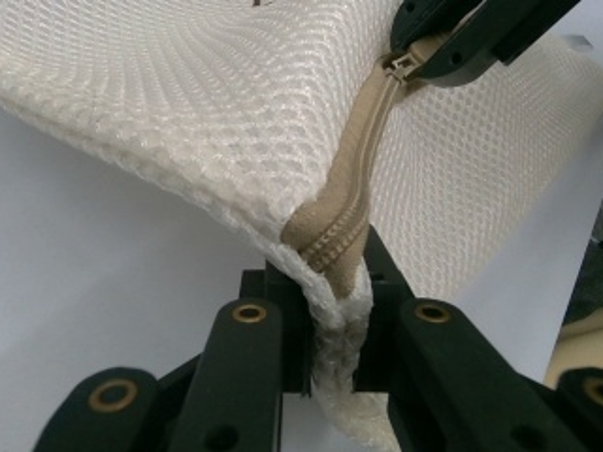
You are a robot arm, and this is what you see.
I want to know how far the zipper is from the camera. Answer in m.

0.081 meters

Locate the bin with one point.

bin not found

